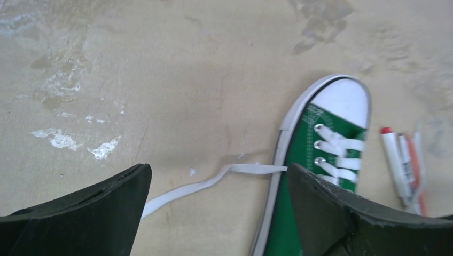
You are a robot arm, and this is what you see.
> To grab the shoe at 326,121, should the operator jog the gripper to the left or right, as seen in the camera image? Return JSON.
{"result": "right"}
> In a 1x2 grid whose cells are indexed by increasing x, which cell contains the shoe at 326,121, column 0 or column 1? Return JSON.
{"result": "column 1"}
